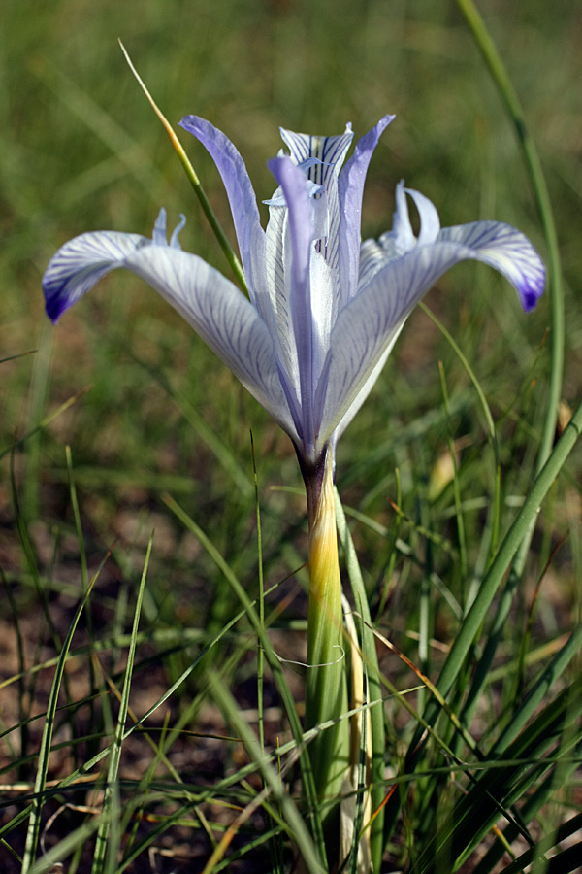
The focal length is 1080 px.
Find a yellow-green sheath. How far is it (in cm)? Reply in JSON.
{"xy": [324, 642], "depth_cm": 17.0}
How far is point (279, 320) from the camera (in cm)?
17.0
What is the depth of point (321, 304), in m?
0.17
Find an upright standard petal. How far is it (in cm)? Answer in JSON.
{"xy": [301, 285], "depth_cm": 15.8}
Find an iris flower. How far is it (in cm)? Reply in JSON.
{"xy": [305, 349], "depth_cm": 16.4}
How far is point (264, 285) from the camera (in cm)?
17.0
